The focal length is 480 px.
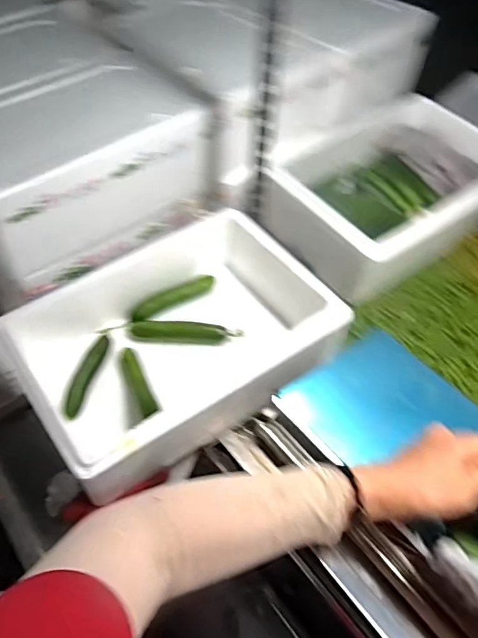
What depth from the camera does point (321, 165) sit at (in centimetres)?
108.4

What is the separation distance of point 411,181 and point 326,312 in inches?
19.48

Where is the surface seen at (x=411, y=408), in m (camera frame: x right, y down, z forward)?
(0.188, 0.101, 0.552)

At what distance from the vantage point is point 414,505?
399mm

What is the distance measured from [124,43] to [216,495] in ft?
3.00

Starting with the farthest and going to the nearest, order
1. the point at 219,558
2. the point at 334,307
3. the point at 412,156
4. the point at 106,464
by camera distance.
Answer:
the point at 412,156
the point at 334,307
the point at 106,464
the point at 219,558

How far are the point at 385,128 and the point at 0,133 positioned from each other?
2.506ft

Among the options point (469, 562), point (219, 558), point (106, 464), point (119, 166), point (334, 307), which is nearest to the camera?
point (219, 558)

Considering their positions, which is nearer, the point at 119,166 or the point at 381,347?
the point at 381,347

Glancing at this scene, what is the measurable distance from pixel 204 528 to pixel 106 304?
0.48 m

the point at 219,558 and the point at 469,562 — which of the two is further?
the point at 469,562

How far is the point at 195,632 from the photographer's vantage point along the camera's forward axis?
43.1 centimetres

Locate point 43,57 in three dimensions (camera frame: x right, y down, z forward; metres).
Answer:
(-0.374, -0.496, 0.928)

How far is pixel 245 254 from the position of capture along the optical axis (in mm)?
797

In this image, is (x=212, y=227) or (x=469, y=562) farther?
(x=212, y=227)

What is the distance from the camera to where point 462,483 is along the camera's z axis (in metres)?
0.42

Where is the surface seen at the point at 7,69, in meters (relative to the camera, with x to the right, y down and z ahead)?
(-0.438, -0.467, 0.907)

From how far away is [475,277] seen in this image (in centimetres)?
90.5

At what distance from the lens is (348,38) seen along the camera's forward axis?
100.0 cm

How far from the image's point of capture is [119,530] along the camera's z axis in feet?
1.01

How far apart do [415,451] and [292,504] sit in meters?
0.14

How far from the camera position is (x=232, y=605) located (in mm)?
444

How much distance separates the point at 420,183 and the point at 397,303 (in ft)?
0.99
